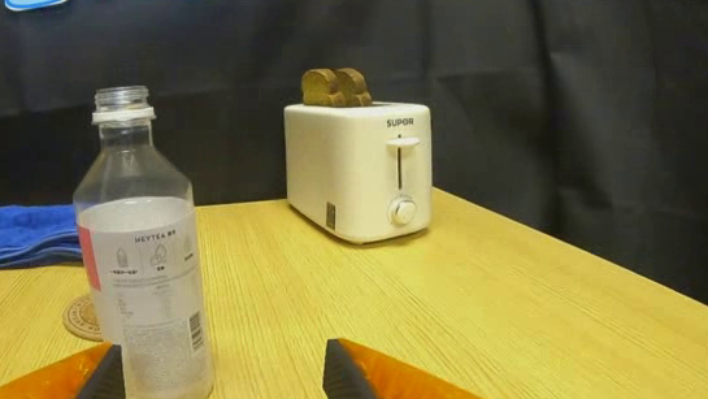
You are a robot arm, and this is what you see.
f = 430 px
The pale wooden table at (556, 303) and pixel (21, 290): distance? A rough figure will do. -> roughly 47 centimeters
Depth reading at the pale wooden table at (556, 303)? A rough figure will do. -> I'd say 31 centimeters.
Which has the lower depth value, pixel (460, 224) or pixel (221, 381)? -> That's pixel (221, 381).
